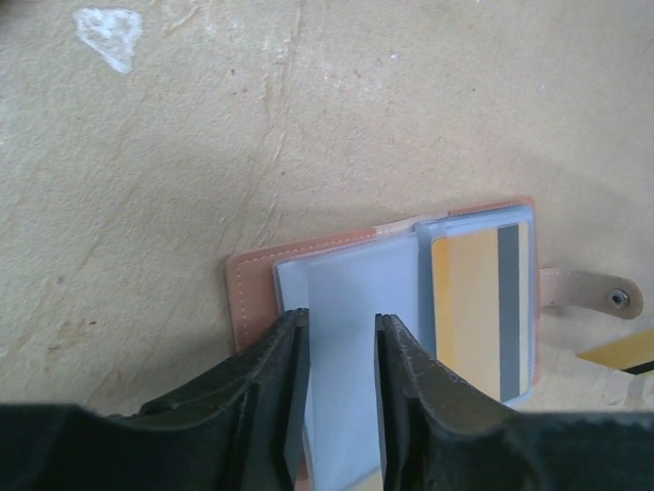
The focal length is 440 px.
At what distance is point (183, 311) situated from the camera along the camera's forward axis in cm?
14.8

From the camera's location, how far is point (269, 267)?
0.158 metres

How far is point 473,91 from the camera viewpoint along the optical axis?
193mm

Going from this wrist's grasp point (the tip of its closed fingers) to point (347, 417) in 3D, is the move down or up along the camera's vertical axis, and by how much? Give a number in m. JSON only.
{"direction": "down", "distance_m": 0.041}

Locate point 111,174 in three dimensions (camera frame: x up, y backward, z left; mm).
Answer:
(21, -133, 62)

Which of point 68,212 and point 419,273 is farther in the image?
point 419,273

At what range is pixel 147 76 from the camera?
0.134 m

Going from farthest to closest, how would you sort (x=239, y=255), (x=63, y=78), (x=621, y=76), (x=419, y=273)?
(x=621, y=76), (x=419, y=273), (x=239, y=255), (x=63, y=78)

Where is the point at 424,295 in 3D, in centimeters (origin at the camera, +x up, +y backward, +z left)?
(-2.0, -17.7, -4.0)

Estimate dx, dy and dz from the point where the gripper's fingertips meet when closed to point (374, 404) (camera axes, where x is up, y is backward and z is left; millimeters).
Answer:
(-38, -24, -14)

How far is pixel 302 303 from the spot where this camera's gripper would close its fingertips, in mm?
18

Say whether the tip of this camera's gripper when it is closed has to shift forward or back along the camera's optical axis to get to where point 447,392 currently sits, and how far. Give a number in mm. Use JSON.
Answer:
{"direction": "back", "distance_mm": 65}

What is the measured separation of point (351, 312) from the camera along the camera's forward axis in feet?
0.542

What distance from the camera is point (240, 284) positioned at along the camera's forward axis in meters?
0.154

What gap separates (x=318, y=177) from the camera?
163mm

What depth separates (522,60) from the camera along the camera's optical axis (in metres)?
0.205

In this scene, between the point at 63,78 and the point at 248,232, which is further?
the point at 248,232

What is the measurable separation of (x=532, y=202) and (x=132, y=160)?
0.610ft

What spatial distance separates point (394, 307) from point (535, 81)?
0.449ft

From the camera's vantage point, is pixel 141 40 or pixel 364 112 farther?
pixel 364 112

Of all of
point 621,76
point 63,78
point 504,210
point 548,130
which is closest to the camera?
point 63,78

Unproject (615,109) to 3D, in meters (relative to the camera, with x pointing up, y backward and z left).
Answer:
(0.080, -0.246, -0.171)

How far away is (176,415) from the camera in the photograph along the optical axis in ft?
0.220

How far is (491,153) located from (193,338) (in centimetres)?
15.2

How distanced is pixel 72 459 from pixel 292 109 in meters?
0.132
